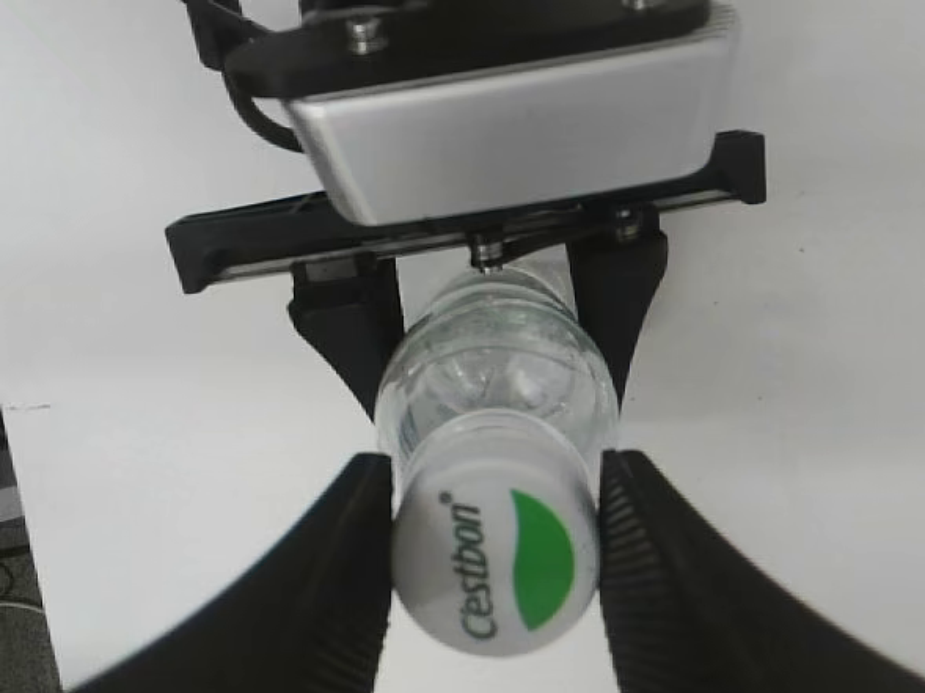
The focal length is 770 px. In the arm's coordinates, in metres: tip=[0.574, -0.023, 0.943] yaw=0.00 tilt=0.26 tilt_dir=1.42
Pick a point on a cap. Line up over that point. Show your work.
Cap: at (498, 557)
Spot straight below the gripper: (498, 510)
Gap right in the image ≈ 0.000 m
Gap up in the image ≈ -0.004 m
Image right, in the arm's axes = (cos(yaw), sin(yaw)) = (cos(0.00), sin(0.00)) = (1.000, 0.000)
Image up, in the arm's axes = (-sin(yaw), cos(yaw)) = (0.000, 1.000)
Move = gap right × image right + gap up × image up = 0.000 × (1.000, 0.000) + (-0.004) × (0.000, 1.000) = (0.000, -0.004) m
Goal = tip + move = (0.574, -0.023) + (0.000, -0.004) = (0.574, -0.027) m
Distance to move = √(0.000² + (-0.004)²) = 0.004 m
Lined up already (within 0.02 m)? 0.004 < 0.02, so yes
